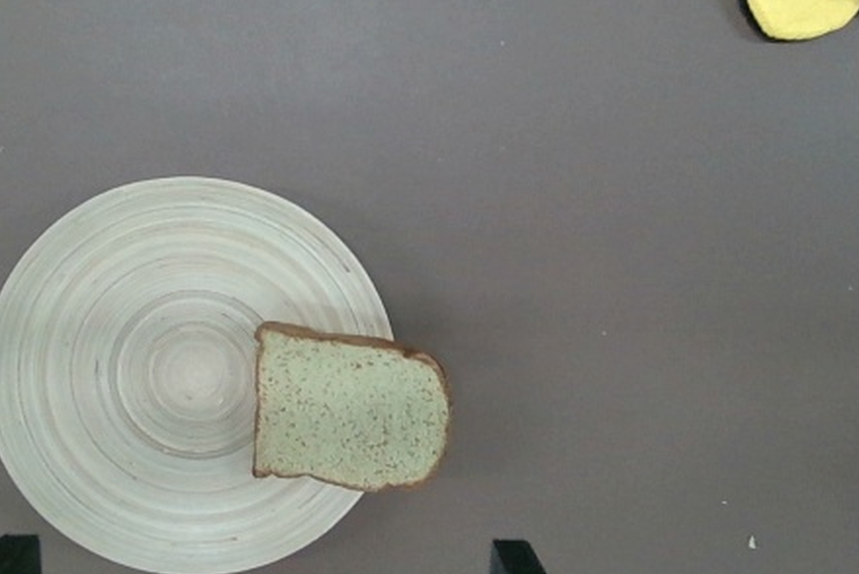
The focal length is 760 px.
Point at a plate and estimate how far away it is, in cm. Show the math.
Pixel: (118, 375)
Edge pixels: (142, 569), (218, 181)
Size in pixels = sqrt((218 - 142)^2 + (569 - 181)^2) = 395 px
True size ≈ 29.7 cm
Depth = focal length * true size / size in pixels = 760 * 29.7 / 395 = 57.1 cm
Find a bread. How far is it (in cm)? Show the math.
Pixel: (353, 414)
Edge pixels: (258, 398), (446, 423)
Size in pixels = sqrt((446 - 258)^2 + (423 - 398)^2) = 190 px
True size ≈ 13.6 cm
Depth = focal length * true size / size in pixels = 760 * 13.6 / 190 = 54.4 cm
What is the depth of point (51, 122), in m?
0.55
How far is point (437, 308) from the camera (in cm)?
58.2
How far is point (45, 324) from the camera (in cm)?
54.4
